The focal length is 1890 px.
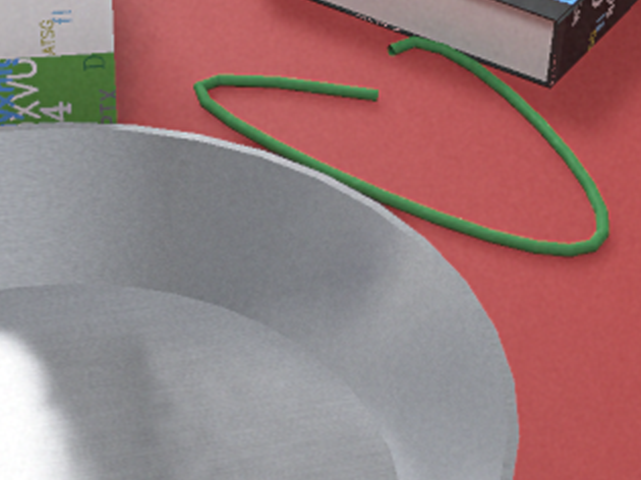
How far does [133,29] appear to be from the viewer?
27.68 inches

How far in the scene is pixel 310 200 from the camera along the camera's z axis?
560 millimetres

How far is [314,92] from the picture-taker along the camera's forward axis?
67.3 cm

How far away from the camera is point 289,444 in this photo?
1.736 feet

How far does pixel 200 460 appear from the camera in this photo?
0.523 metres

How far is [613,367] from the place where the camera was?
22.26 inches

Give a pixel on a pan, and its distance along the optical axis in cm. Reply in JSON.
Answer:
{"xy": [27, 462], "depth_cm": 52.0}

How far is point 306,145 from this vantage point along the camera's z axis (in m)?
0.650

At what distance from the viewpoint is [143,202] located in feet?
1.892
